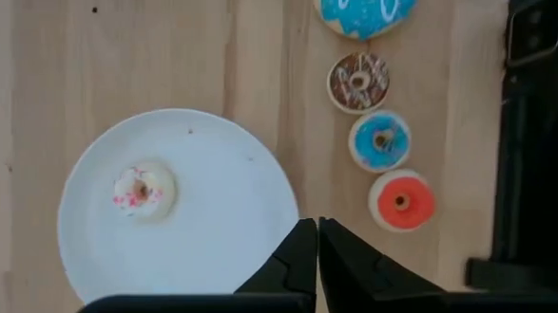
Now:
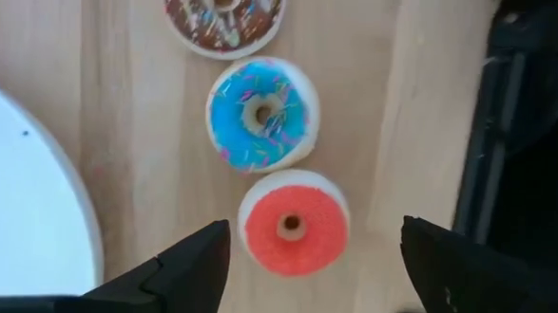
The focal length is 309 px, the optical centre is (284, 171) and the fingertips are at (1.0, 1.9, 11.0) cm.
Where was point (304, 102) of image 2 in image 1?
[405, 133]
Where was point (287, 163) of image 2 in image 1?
[397, 166]
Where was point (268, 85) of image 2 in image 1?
[385, 126]
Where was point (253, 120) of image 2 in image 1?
[375, 143]
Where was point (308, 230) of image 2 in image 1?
[411, 203]
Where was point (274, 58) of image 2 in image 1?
[387, 110]
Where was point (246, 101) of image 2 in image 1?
[373, 135]
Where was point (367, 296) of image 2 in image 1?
[446, 244]
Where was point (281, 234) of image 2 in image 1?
[396, 206]
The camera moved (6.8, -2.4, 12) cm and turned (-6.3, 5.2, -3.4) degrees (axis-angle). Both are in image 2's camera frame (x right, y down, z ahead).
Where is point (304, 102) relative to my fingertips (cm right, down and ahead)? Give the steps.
Match in image 1: (405, 133)
Lens distortion: small
Corrected for the turn = (405, 133) rotated by (6.3, -5.2, 3.4) degrees = (379, 106)
Disparity in x = 379 - 304 = 75 px
Pixels from centre = 379 - 284 = 95 px
Depth = (focal length · move right - pixels from centre · move ahead) / disparity = (309 · 6.8 - 95 · 12) / 75 = (2101.2 - 1140) / 75 = 961.2 / 75 = 12.8 cm
Right of the camera = (x - centre x) · depth / focal length = (304 - 284) · 12.8 / 309 = 0.8 cm
Down from the camera = (y - centre y) · depth / focal length = (102 - 171) · 12.8 / 309 = -2.9 cm
From the fingertips = (right, down, depth) - fingertips = (0.8, -2.9, 12.8) - (1.0, 1.9, 11.0) = (-0.2, -4.8, 1.8) cm
Between the fingers? no
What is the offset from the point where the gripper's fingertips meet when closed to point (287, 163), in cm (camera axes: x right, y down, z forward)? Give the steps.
Match in image 1: (397, 166)
Lens distortion: small
Corrected for the turn = (397, 166) rotated by (6.3, -5.2, 3.4) degrees = (368, 138)
Disparity in x = 368 - 287 = 81 px
Pixels from centre = 368 - 284 = 84 px
Depth = (focal length · move right - pixels from centre · move ahead) / disparity = (309 · 6.8 - 84 · 12) / 81 = (2101.2 - 1008) / 81 = 1093.2 / 81 = 13.5 cm
Right of the camera = (x - centre x) · depth / focal length = (287 - 284) · 13.5 / 309 = 0.1 cm
Down from the camera = (y - centre y) · depth / focal length = (163 - 171) · 13.5 / 309 = -0.3 cm
From the fingertips = (right, down, depth) - fingertips = (0.1, -0.3, 13.5) - (1.0, 1.9, 11.0) = (-0.9, -2.2, 2.5) cm
Between the fingers? no
